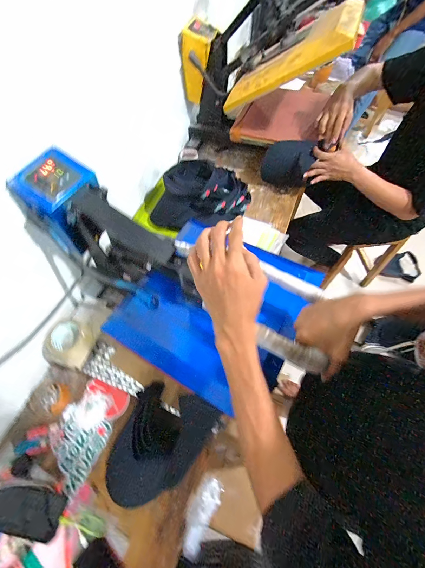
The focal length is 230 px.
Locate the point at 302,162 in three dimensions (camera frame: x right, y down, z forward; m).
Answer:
(0.327, -0.442, 0.893)

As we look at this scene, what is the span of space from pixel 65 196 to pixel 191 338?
1.263 ft

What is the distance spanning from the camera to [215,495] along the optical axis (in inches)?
40.53

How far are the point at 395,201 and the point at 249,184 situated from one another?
1.751ft

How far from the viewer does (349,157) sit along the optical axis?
0.853m

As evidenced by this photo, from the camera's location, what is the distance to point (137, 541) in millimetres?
487

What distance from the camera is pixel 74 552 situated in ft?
1.530

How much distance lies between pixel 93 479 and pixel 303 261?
151.5cm

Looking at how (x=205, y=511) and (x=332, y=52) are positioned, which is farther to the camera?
(x=205, y=511)

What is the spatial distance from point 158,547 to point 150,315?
1.679ft

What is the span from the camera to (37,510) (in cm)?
47.8

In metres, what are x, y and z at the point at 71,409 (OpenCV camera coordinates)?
(-0.393, 0.350, 0.622)

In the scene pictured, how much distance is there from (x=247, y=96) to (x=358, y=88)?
1.621 feet

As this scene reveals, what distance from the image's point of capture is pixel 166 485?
0.529 meters

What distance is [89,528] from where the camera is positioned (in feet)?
1.578

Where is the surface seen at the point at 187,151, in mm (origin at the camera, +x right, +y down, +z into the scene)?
(-117, -605, 1105)

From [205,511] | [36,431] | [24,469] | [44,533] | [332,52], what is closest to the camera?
[44,533]

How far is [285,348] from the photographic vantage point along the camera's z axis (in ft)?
1.202

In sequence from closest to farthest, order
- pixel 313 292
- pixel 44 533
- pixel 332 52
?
1. pixel 313 292
2. pixel 44 533
3. pixel 332 52

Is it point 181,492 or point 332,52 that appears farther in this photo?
point 332,52

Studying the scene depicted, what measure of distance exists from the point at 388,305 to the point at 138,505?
26.09 inches

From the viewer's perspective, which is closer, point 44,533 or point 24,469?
point 44,533

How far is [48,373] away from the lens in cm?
66.3
